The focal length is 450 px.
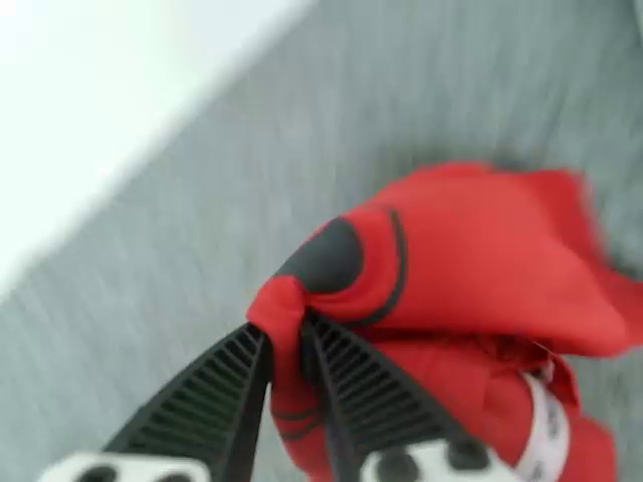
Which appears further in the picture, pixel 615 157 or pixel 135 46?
pixel 135 46

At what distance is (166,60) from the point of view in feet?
1.476

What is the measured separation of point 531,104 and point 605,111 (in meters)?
0.049

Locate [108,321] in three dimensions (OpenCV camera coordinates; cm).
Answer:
(-18.4, 6.9, 39.4)

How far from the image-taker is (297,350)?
12.5cm

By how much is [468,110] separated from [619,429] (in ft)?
0.783

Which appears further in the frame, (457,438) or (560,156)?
(560,156)

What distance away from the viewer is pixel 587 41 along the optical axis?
1.137 feet

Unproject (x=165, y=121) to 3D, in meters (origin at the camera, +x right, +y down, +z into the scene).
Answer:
(-0.151, -0.118, 0.444)

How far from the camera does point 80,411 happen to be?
0.374 m

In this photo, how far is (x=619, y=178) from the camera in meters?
0.306

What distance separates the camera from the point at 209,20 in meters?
0.455

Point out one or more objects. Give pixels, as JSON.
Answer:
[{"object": "red shirt", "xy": [453, 260]}, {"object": "dark collar", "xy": [327, 258]}]

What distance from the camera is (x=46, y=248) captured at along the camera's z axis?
444mm

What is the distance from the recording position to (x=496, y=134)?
1.127 ft

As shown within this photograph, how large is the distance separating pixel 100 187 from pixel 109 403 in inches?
8.09

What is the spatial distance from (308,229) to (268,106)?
0.443 ft
